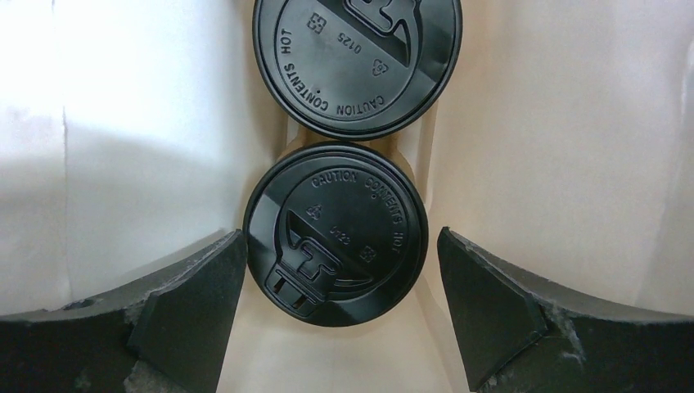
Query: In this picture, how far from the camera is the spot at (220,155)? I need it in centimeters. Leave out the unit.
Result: 16.3
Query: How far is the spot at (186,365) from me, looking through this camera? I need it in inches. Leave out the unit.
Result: 3.7
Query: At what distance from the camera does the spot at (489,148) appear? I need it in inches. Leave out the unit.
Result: 6.8
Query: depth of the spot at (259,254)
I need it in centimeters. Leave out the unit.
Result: 14.1
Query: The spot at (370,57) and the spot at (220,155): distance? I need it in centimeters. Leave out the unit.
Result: 8.3
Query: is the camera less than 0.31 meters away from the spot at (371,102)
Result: yes
